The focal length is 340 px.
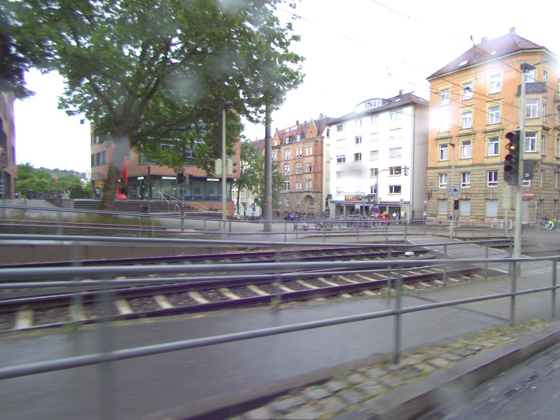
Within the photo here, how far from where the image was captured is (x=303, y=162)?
2768 inches

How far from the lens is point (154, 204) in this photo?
3201cm

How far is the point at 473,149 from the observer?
141 ft

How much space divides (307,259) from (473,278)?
176 inches

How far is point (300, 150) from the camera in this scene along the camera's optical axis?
2865 inches

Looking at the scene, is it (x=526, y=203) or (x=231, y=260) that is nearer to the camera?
(x=231, y=260)

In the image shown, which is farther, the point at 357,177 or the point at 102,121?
the point at 357,177

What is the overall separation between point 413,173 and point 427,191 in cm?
476

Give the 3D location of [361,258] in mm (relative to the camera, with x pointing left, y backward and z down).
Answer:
(-2636, -11070, 1503)

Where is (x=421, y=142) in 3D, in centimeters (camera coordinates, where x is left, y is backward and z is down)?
(-2164, -5242, -995)

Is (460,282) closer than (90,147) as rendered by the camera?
Yes

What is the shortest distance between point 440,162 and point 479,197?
6959 mm

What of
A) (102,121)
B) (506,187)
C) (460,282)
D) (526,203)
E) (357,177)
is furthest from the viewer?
(357,177)

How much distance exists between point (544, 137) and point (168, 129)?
141 ft

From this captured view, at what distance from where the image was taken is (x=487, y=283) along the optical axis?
7381mm

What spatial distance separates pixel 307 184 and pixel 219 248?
2303 inches

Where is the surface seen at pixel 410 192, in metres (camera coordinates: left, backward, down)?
(-19.50, -51.26, -2.53)

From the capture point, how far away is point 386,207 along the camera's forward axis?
178 ft

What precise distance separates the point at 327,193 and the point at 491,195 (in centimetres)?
2863

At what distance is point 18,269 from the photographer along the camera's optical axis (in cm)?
769

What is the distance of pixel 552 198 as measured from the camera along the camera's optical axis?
43092 millimetres

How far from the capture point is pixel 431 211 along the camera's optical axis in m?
47.8

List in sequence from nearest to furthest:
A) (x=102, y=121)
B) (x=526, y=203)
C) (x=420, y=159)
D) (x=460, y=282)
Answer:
(x=460, y=282), (x=102, y=121), (x=526, y=203), (x=420, y=159)
